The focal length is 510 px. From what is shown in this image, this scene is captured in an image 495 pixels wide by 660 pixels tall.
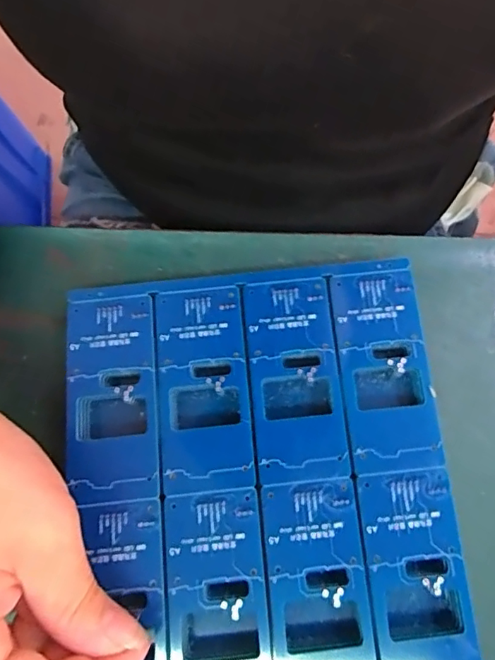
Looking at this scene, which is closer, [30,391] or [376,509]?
[376,509]

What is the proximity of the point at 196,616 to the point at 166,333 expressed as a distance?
11.5cm

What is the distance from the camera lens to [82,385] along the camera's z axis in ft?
0.755

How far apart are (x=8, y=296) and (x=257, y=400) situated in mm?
135

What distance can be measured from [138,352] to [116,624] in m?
0.104

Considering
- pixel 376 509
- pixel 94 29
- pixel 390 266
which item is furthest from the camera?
pixel 390 266

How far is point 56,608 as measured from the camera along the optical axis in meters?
0.181

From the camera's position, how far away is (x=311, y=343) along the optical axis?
230 mm

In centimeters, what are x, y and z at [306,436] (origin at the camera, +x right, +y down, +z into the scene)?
(2.6, 4.6, 22.2)

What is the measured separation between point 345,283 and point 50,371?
0.482 feet

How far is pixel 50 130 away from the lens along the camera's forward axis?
4.145 ft

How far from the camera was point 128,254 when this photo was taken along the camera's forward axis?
261 mm

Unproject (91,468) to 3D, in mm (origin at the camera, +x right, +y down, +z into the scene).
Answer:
(-65, 58, 222)

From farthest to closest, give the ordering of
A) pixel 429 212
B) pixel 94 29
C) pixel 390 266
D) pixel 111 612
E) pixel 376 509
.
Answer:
1. pixel 429 212
2. pixel 390 266
3. pixel 376 509
4. pixel 111 612
5. pixel 94 29

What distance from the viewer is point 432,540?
0.684 feet

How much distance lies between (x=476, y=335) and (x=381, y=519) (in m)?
0.102

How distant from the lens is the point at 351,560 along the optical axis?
20.8cm

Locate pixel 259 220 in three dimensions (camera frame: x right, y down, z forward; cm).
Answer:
(0.8, -6.9, 31.6)

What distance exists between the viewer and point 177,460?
221mm

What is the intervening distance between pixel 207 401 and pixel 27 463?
0.081 metres

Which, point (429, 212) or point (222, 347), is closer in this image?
point (222, 347)

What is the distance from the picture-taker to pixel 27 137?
1.155m

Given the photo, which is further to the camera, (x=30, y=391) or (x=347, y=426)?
(x=30, y=391)
